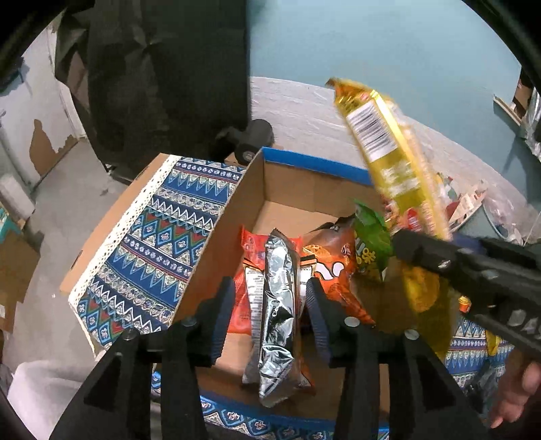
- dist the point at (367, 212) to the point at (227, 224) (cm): 15.6
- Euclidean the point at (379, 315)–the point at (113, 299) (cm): 39.1
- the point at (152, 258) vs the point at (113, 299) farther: point at (152, 258)
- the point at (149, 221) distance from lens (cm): 33.8
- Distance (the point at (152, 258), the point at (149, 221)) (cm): 7.8
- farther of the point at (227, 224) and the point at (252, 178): point at (252, 178)
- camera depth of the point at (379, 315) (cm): 23.9
